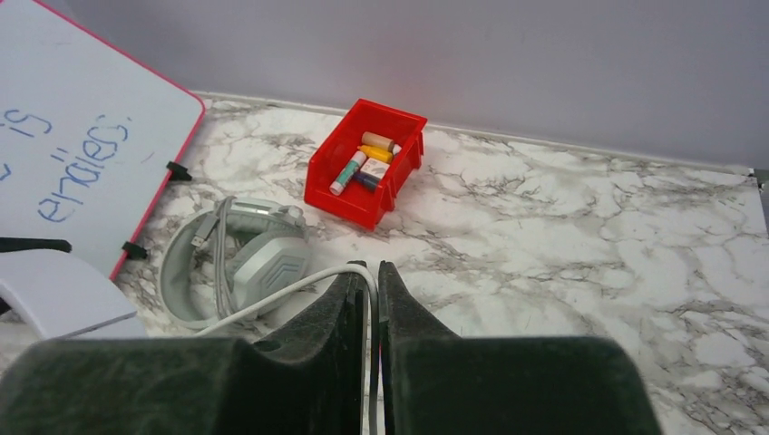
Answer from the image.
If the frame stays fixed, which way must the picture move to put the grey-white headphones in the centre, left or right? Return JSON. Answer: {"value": "right"}
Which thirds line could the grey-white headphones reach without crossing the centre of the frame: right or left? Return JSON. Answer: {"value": "left"}
